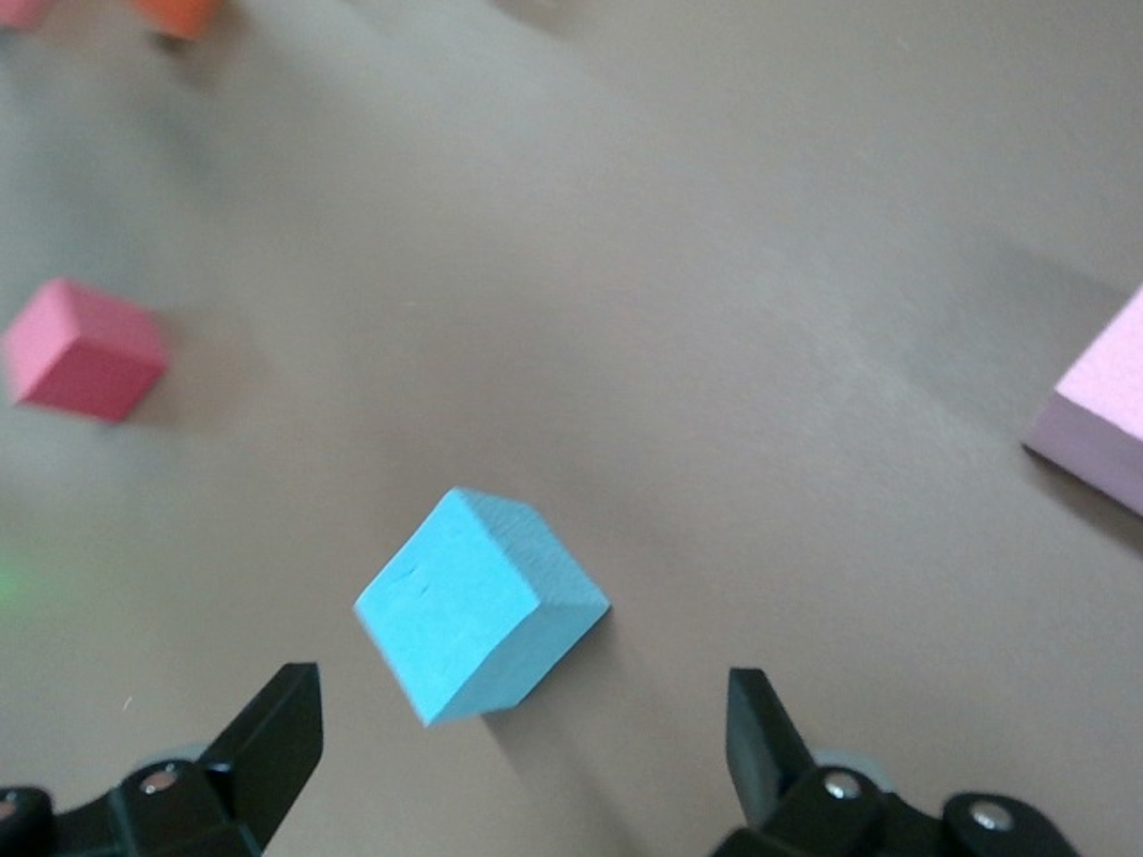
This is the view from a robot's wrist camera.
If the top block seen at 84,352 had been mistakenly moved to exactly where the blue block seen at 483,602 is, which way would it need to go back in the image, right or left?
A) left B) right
A) left
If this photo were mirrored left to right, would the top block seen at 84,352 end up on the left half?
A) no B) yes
A) no
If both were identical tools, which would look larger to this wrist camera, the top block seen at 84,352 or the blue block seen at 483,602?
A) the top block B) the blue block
B) the blue block
